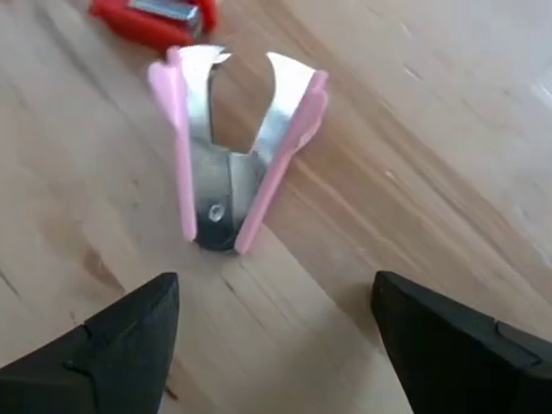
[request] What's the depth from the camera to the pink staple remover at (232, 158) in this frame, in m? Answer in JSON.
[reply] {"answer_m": 0.11}
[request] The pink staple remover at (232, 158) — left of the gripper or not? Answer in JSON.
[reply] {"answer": true}
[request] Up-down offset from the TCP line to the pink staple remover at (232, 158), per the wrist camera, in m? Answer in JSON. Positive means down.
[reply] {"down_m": -0.03}
